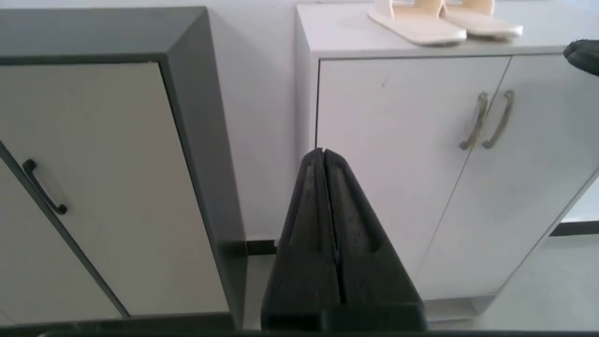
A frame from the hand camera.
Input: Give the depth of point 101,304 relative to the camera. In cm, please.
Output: 44.6 centimetres.
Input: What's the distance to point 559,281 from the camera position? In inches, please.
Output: 25.5 inches.
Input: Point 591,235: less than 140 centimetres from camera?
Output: Yes.
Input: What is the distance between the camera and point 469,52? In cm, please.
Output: 25.4 centimetres.
